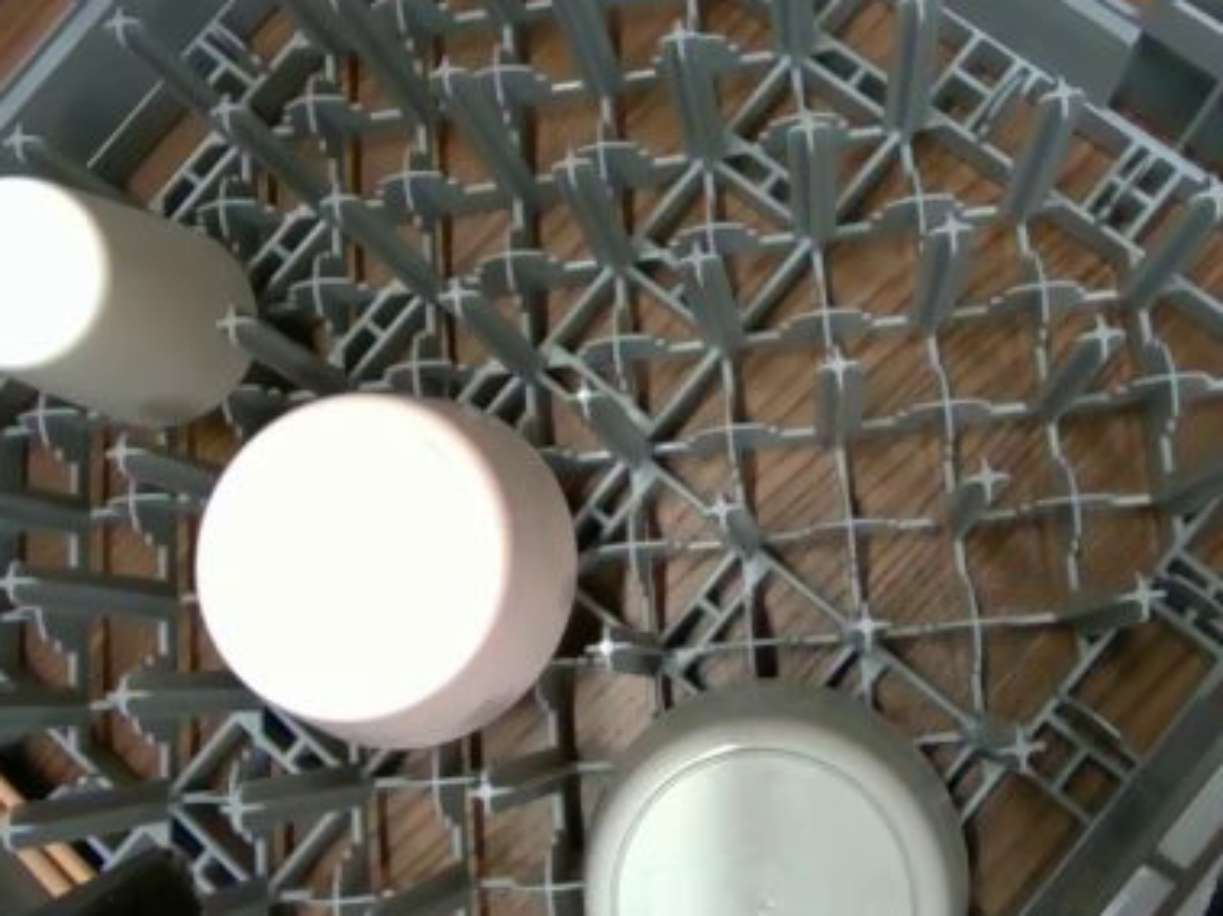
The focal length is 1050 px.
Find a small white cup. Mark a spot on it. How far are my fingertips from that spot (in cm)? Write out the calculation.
Where the fingertips would meet: at (695, 911), depth ≈ 9.5 cm
Small white cup: at (79, 291), depth ≈ 30.3 cm
Ahead = object depth - fingertip depth = 30.3 - 9.5 = 20.8 cm
Right of the fingertips ≈ -18.0 cm
Down from the fingertips ≈ -10.4 cm
Total distance = √(ahead² + right² + down²) = √(20.8² + (-18.0)² + (-10.4)²) = 29.4 cm
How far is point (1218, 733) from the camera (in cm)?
32.6
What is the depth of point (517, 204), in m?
0.40
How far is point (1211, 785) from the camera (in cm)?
29.2
